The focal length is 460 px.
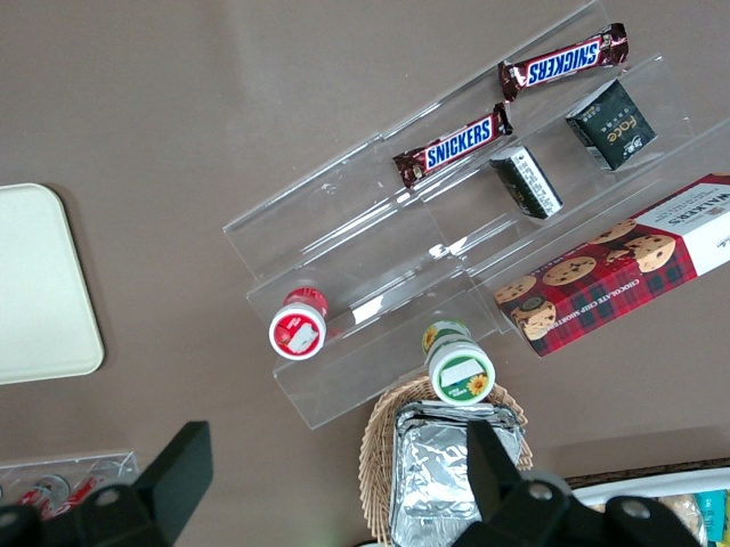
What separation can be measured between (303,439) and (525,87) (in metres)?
0.54

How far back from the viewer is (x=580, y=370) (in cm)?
62.5

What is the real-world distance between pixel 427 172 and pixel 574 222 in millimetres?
214

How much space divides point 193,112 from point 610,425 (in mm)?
695

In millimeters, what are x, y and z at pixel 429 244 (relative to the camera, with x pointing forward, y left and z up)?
(577, -73, 33)

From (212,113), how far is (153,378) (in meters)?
0.36

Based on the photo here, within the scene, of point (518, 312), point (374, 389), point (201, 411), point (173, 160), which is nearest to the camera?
point (518, 312)

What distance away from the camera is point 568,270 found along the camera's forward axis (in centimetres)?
43.5

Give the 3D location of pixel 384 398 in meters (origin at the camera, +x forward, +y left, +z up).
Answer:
(0.594, -0.017, -0.169)

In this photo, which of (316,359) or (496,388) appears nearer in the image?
(316,359)

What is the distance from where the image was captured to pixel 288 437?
25.45 inches

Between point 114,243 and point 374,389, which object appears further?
point 114,243

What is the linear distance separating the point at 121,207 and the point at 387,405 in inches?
16.48

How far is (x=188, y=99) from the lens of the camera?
53.6 cm

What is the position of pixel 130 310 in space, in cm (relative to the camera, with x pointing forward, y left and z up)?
(59.6, 31.6, -5.3)

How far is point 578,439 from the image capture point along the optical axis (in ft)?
2.14

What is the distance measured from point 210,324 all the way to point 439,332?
339mm

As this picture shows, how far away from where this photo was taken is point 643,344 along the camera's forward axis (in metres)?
0.62

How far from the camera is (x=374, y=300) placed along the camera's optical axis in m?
0.58

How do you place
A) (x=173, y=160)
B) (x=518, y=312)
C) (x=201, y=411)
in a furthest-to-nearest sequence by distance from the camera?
1. (x=201, y=411)
2. (x=173, y=160)
3. (x=518, y=312)

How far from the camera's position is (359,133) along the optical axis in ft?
1.80

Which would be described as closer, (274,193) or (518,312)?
(518,312)

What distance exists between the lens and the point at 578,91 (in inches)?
20.96
